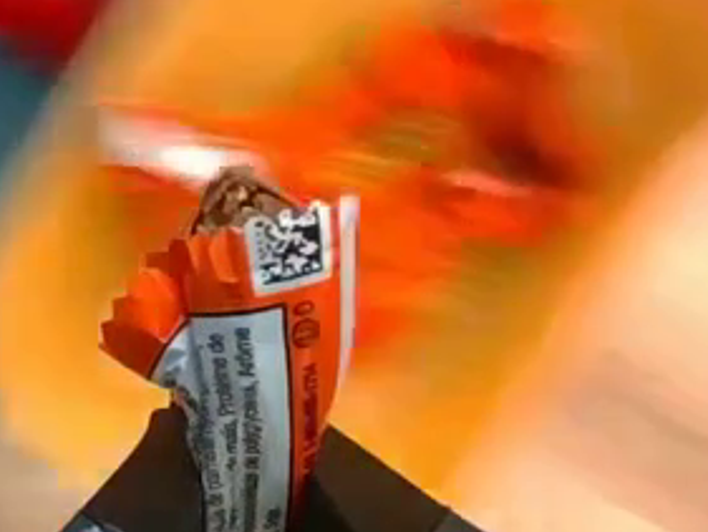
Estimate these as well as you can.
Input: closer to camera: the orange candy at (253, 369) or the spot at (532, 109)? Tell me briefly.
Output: Should be the orange candy at (253, 369).
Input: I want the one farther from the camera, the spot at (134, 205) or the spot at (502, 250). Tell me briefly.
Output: The spot at (502, 250) is further.
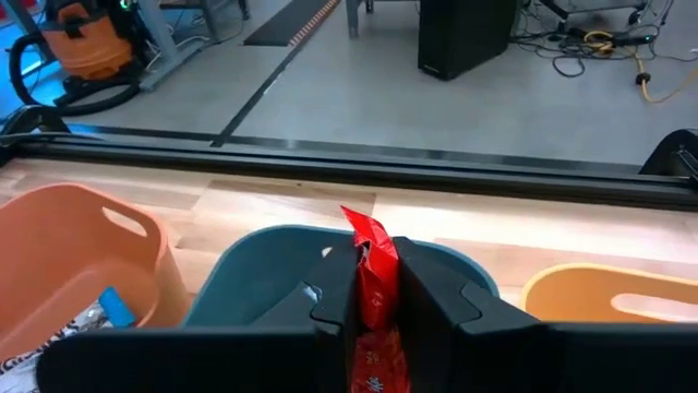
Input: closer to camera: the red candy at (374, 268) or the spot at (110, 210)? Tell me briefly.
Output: Should be the red candy at (374, 268).
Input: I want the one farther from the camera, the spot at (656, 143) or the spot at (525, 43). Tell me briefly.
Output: The spot at (525, 43) is further.
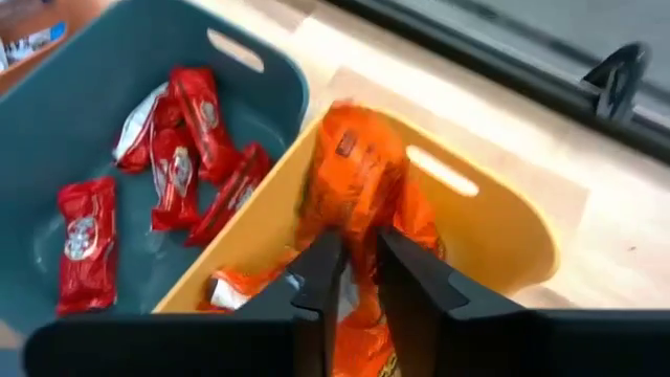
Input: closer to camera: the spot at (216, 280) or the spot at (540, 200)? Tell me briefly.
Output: Should be the spot at (216, 280).
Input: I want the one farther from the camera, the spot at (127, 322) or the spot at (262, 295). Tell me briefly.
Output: The spot at (262, 295) is further.
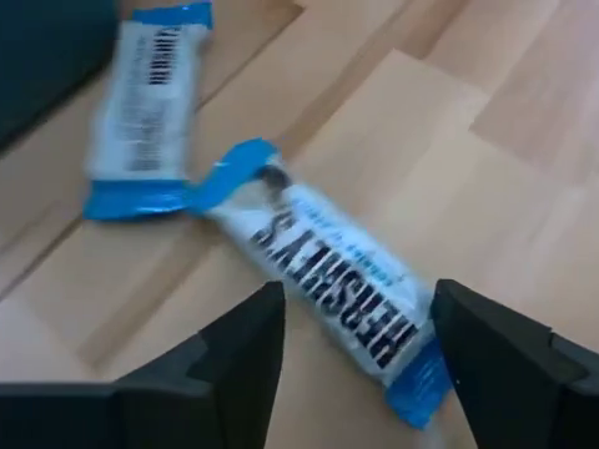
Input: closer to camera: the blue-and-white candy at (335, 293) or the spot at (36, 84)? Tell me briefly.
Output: Should be the blue-and-white candy at (335, 293).
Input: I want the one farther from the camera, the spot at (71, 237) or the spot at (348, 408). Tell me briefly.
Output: The spot at (71, 237) is further.
